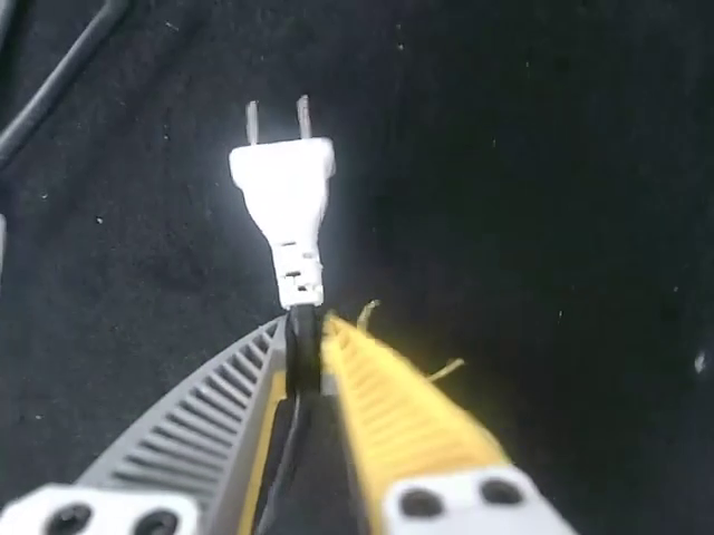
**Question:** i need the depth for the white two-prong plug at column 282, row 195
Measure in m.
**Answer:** 0.125 meters

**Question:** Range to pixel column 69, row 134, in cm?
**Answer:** 15.7 centimeters

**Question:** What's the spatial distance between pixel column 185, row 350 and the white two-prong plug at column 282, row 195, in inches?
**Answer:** 2.9 inches

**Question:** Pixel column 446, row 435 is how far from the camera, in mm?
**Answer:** 89 millimeters

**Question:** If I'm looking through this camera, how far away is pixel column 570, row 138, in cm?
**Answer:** 16.1 centimeters

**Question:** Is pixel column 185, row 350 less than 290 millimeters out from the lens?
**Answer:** yep

